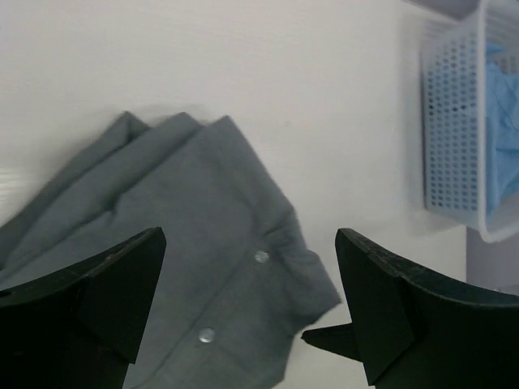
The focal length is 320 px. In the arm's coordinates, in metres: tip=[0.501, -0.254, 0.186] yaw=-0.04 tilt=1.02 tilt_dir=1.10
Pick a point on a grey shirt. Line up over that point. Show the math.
Grey shirt: pixel (186, 211)
Going straight down, the gripper lands at: (157, 217)
Gap right in the image ≈ 0.027 m
Gap up in the image ≈ 0.005 m
Image right, in the arm's axes = (cos(yaw), sin(yaw)) = (cos(-0.04), sin(-0.04)) = (0.999, -0.040)
Image up, in the arm's axes = (-sin(yaw), cos(yaw)) = (0.040, 0.999)
Move = gap right * image right + gap up * image up = 0.027 * (0.999, -0.040) + 0.005 * (0.040, 0.999) = (0.027, 0.004) m
Goal = tip + move = (0.501, -0.254) + (0.027, 0.004) = (0.528, -0.250) m
Length of the move = sqrt(0.027^2 + 0.004^2) = 0.027 m
Already lined up (within 0.02 m)? 0.027 >= 0.02, so no
